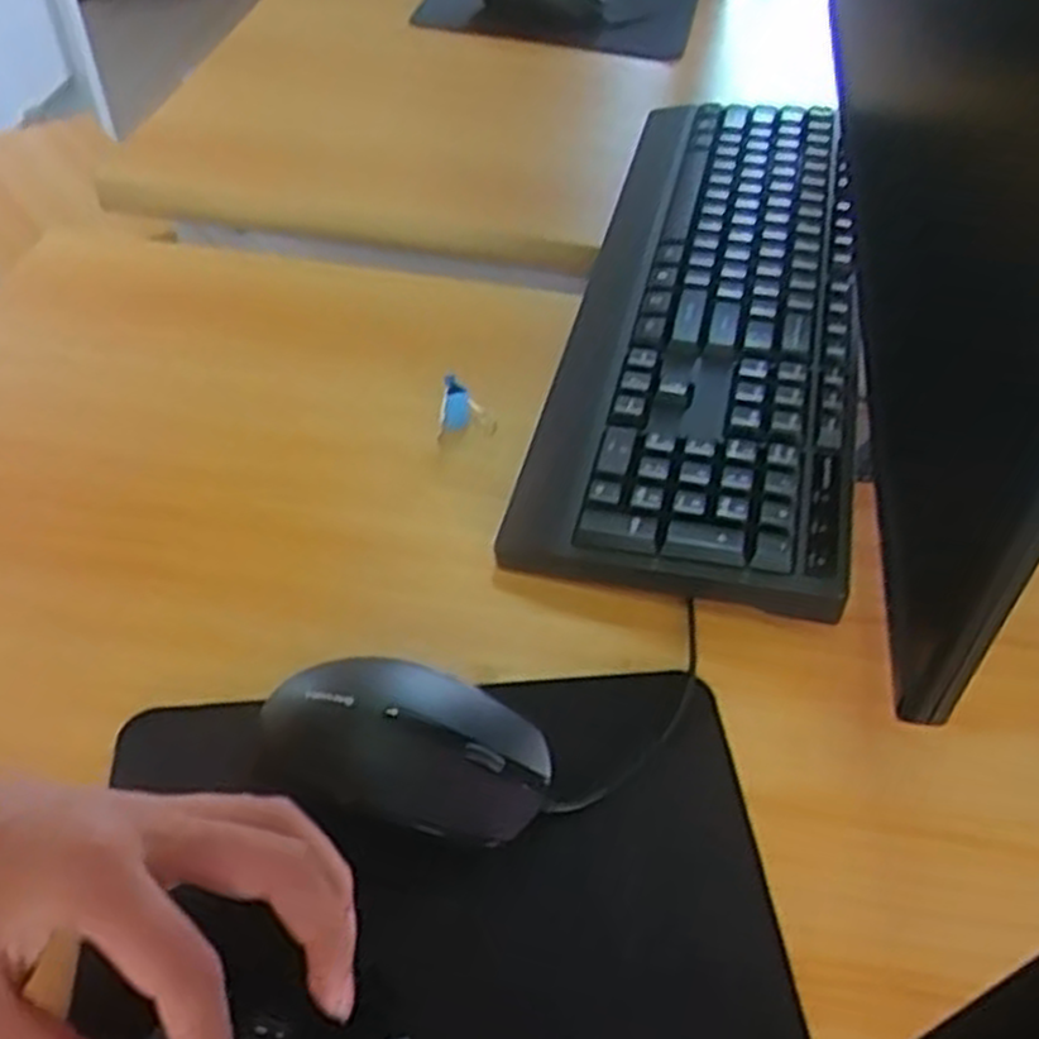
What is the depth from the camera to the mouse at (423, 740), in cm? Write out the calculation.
Opposite edges: (265, 701), (546, 794)
Actual span across the view ≈ 11.1 cm
Span in pixels = sqrt((546 - 265)^2 + (794 - 701)^2) = 296 px
Focal length ≈ 990 px
Distance = focal length * actual span / span in pixels = 990 * 11.1 / 296 = 37.1 cm
